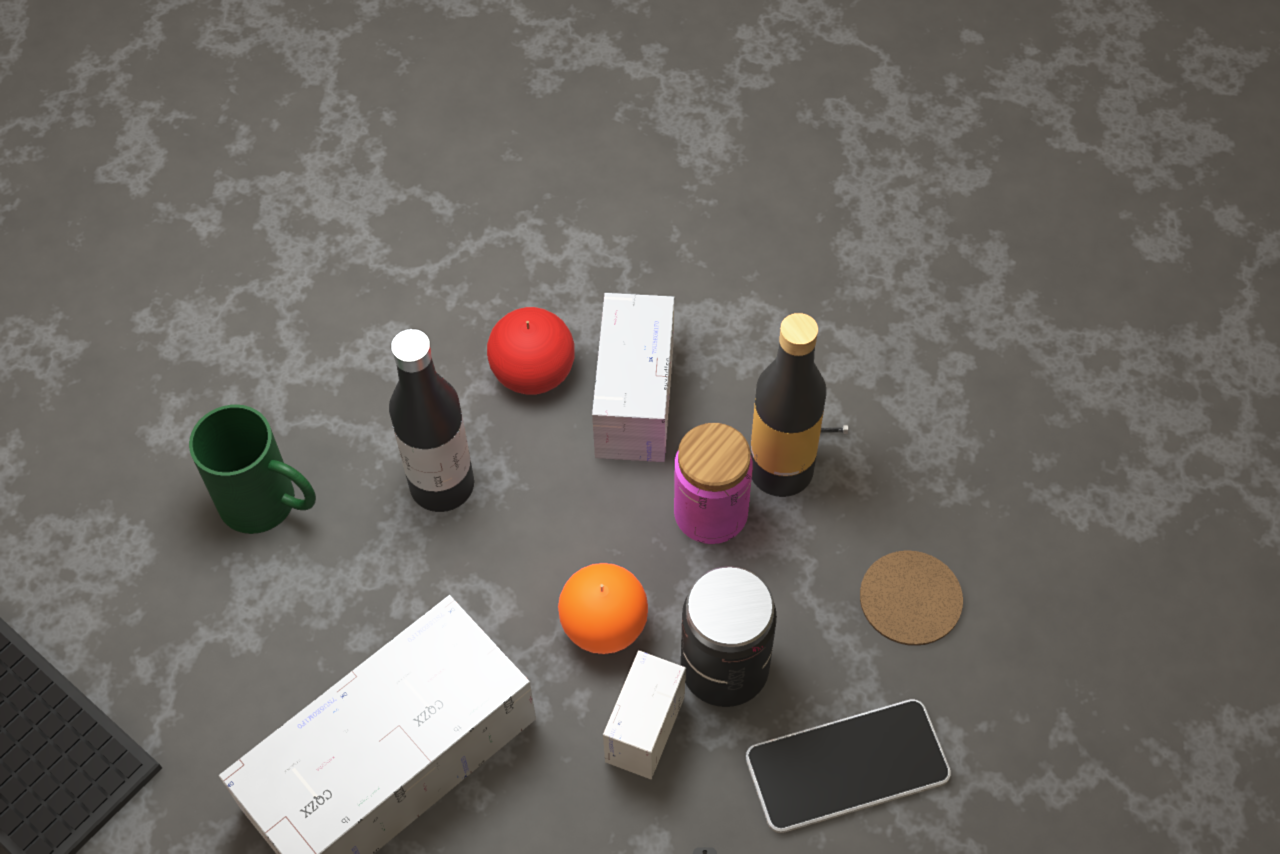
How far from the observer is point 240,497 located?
1483 millimetres

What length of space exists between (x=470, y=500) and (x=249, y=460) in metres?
0.206

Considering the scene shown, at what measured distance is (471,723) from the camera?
1.359 meters

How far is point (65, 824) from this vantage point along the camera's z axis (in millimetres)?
1393

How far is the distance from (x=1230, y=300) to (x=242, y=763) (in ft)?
3.356

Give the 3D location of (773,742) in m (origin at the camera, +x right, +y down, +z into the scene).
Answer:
(0.112, 0.265, 1.429)

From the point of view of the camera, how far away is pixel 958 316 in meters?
1.657

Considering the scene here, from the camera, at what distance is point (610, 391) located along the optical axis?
152.3cm

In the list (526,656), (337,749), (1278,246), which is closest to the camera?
(337,749)

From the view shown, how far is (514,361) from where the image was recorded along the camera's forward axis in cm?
155.9

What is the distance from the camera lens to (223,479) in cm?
145.5

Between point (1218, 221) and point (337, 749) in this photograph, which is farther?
point (1218, 221)

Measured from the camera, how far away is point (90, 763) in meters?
1.416

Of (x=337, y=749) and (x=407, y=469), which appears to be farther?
(x=407, y=469)

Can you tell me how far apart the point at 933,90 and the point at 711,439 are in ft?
1.843

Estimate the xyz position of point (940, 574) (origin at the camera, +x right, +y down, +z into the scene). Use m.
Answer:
(0.267, 0.131, 1.512)

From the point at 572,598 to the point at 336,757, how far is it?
0.235 m
